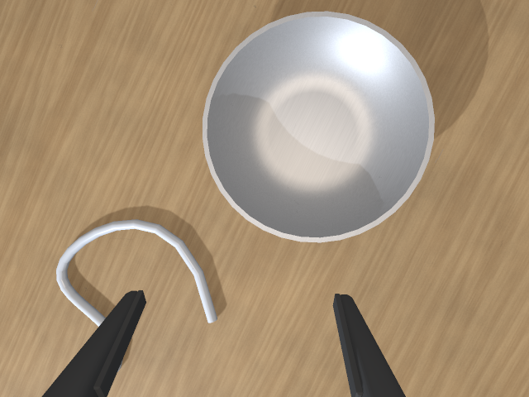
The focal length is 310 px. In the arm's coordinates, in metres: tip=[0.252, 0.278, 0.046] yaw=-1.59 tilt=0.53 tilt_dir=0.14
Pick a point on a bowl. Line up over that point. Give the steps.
Bowl: at (318, 126)
Where the gripper would land: (268, 243)
Error right in the picture ~ 0.032 m
Error up in the picture ~ 0.080 m
Picture right, in the arm's axes = (cos(yaw), sin(yaw)) = (cos(-1.59), sin(-1.59)) = (-0.019, -1.000)
Picture up, in the arm's axes = (-sin(yaw), cos(yaw)) = (1.000, -0.019)
Move = error right * picture right + error up * picture up = 0.032 * (-0.019, -1.000) + 0.080 * (1.000, -0.019) = (0.079, -0.034) m
Goal = tip + move = (0.252, 0.278) + (0.079, -0.034) = (0.331, 0.244) m
Distance to move = sqrt(0.079**2 + (-0.034)**2) = 0.086 m
Lined up before moving (within 0.02 m)? 0.086 >= 0.02, so no
